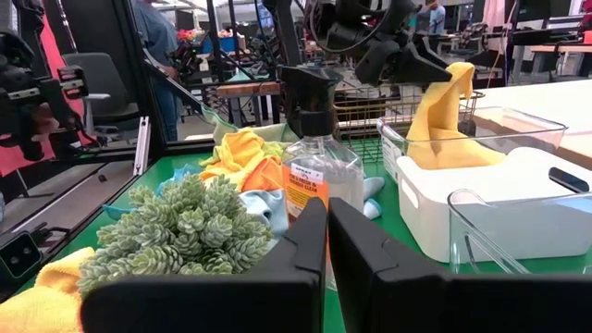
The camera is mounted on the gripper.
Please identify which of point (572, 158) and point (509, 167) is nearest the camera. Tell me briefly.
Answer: Point (509, 167), by the look of it.
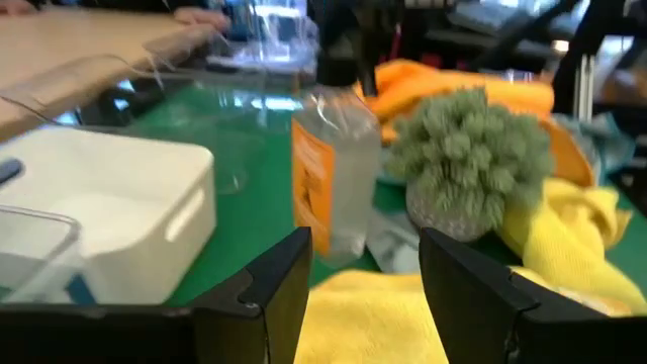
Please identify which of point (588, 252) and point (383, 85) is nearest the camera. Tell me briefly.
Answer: Point (588, 252), by the look of it.
